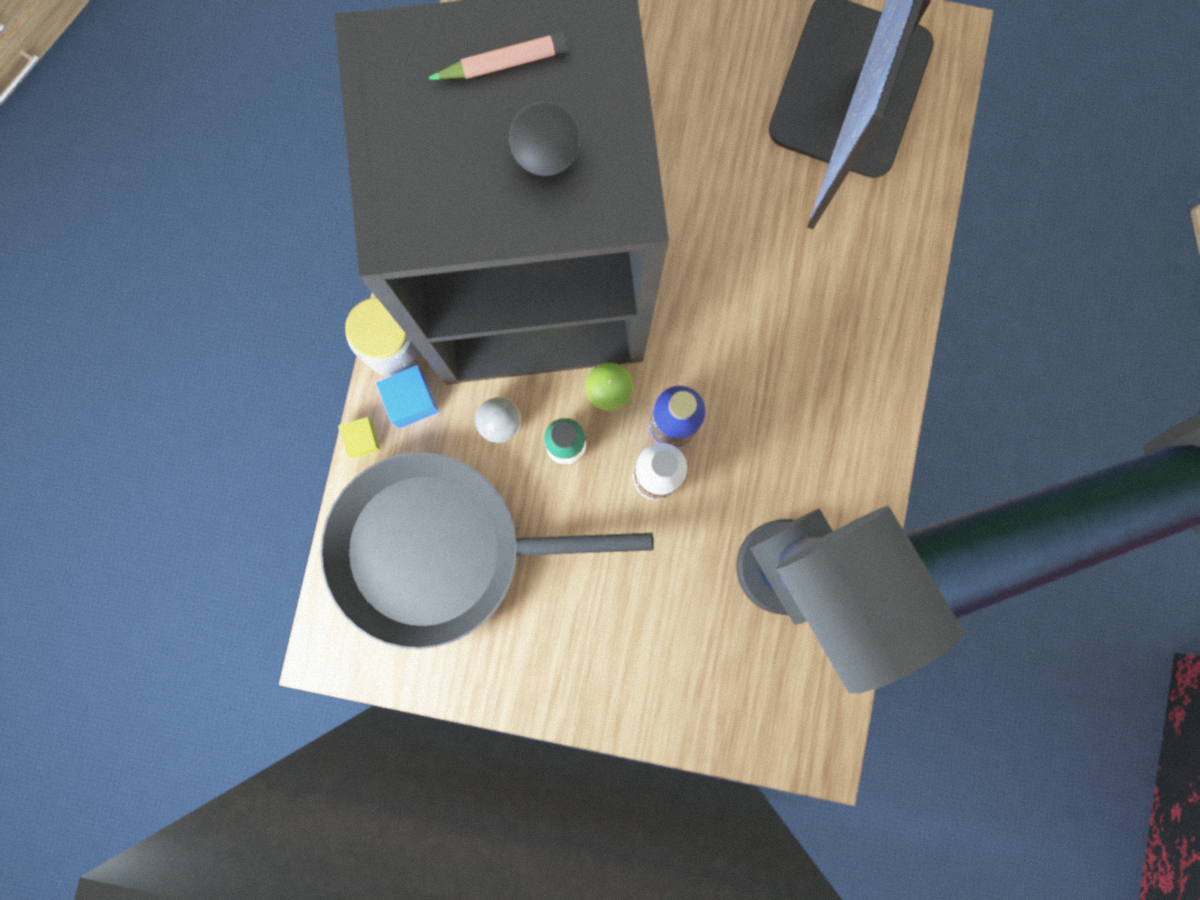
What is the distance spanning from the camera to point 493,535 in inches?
53.37

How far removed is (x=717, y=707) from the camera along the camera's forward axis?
1336 mm

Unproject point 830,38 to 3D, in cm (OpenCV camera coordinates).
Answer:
(30.5, -54.4, 142.5)

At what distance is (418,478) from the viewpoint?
4.474 ft

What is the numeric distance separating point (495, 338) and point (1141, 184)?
151.5cm

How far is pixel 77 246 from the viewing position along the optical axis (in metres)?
2.153

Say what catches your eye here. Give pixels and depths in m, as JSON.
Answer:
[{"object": "bottle", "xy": [677, 415], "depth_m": 1.215}]

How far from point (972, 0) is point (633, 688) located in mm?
1668

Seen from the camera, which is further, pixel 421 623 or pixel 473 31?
pixel 421 623

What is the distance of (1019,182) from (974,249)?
16.9 centimetres

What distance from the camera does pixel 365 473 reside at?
132.6 cm

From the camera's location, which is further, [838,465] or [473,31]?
[838,465]

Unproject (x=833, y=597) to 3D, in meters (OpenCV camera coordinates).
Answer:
(0.154, 0.097, 0.711)

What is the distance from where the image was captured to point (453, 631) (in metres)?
1.317

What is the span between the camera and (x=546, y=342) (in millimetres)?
1370

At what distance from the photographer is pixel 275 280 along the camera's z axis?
2146 mm

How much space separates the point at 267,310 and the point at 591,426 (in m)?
1.032

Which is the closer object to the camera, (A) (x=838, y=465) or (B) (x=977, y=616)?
(A) (x=838, y=465)
